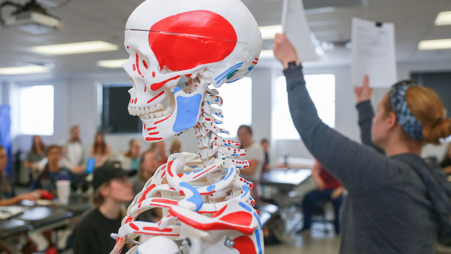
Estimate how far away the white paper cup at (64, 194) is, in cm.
326.4
